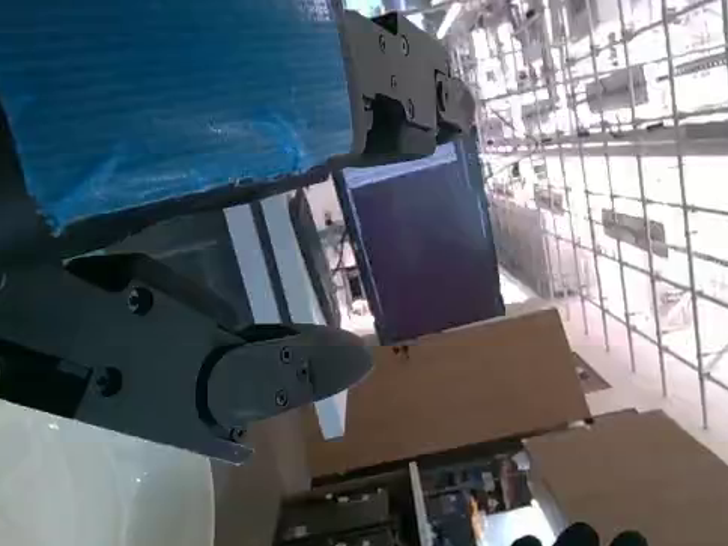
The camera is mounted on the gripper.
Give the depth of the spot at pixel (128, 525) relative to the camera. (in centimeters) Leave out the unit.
40.6
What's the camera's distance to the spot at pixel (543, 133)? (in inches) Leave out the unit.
199.3
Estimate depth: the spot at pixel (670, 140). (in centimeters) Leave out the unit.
364.2
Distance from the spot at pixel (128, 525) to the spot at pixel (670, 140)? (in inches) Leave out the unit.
156.0
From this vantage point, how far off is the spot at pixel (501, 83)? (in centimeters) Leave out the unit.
502.7
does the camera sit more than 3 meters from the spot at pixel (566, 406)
yes
